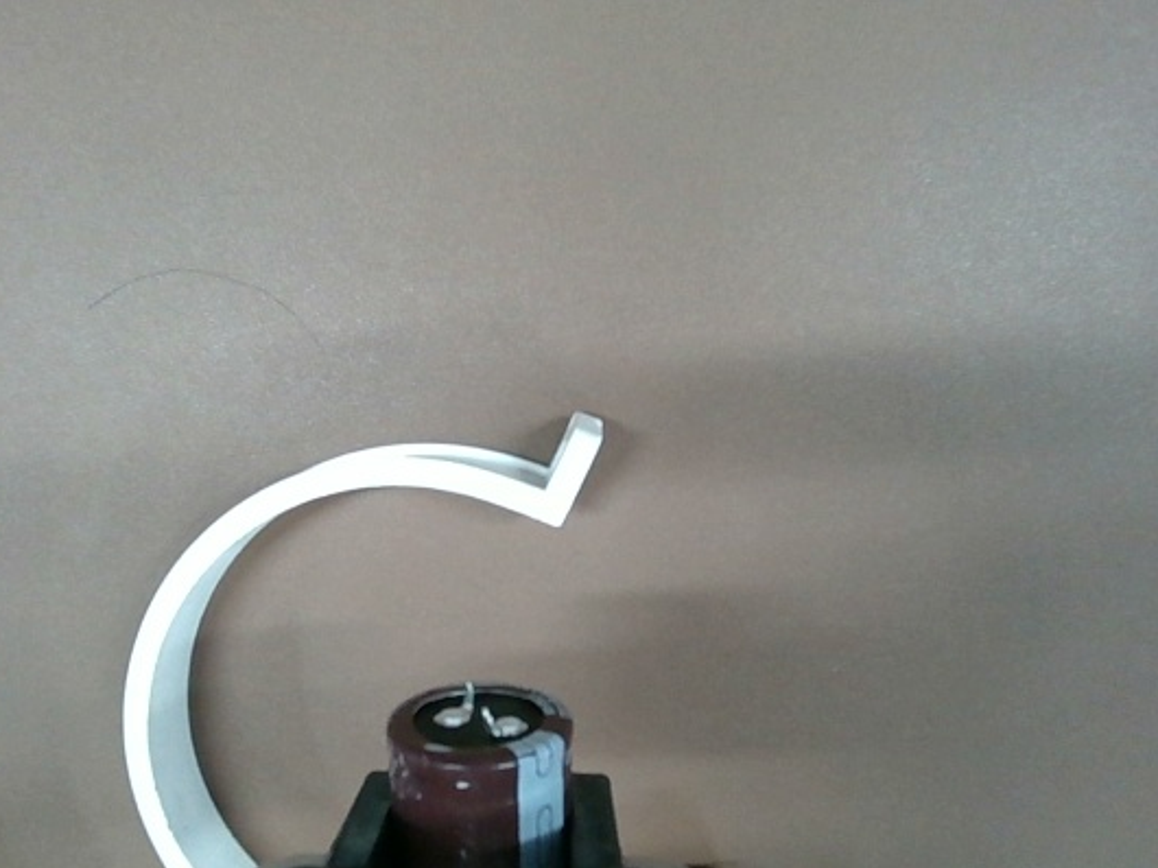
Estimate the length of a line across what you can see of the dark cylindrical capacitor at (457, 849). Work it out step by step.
Real size ≈ 2.8 cm
Edge pixels: (396, 849), (569, 849)
Apparent size = 569 − 396 = 173 px
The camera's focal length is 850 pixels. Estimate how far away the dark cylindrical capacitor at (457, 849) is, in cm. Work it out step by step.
Distance from the camera = focal length × real size / apparent size = 850 × 2.8 / 173 = 13.8 cm
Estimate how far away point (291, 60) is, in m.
0.217
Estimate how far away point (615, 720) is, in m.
0.249
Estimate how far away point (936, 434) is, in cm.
23.0
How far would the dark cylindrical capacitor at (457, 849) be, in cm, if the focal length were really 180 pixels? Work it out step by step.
Distance from the camera = focal length × real size / apparent size = 180 × 2.8 / 173 = 2.9 cm
